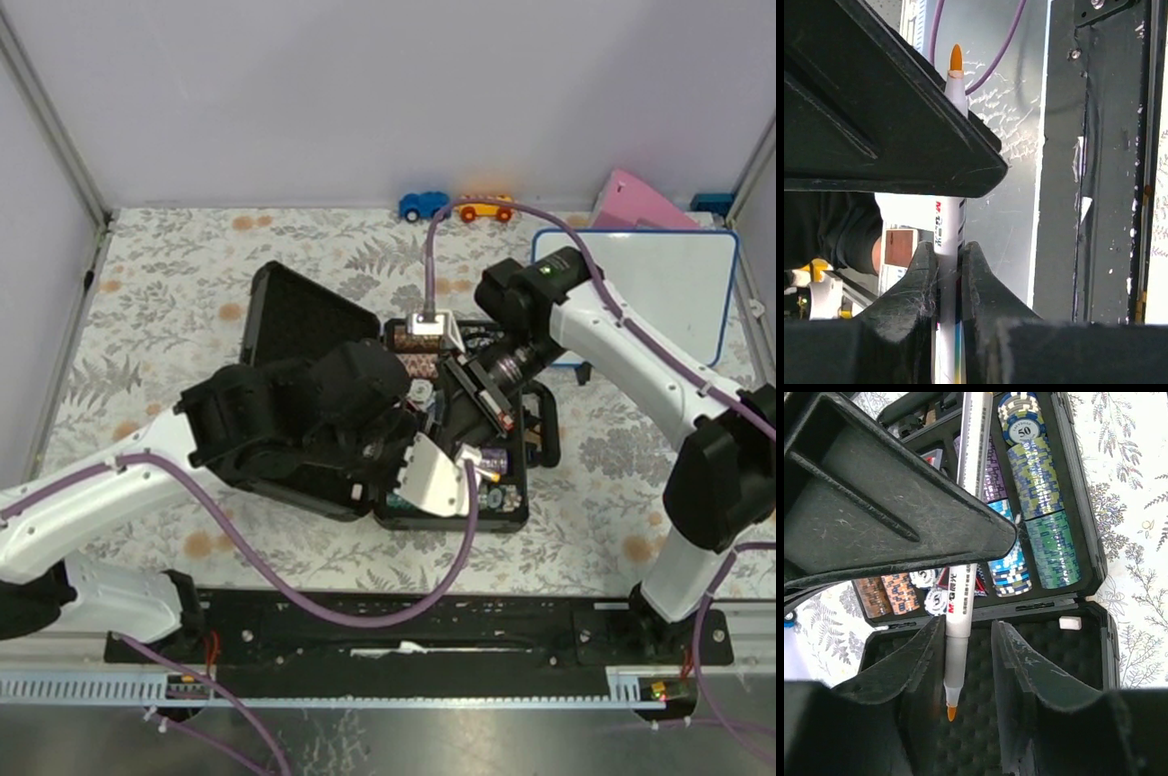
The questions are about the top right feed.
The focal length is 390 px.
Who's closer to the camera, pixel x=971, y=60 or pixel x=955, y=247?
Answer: Pixel x=955, y=247.
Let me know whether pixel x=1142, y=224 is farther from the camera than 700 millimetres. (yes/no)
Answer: No.
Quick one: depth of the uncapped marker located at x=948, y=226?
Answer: About 121 millimetres.
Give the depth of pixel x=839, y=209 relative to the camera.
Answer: About 1093 millimetres.
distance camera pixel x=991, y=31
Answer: About 573 millimetres.
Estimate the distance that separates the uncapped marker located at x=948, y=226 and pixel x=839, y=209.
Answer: About 1046 millimetres.
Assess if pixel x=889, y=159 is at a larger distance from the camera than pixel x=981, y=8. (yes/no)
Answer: No.
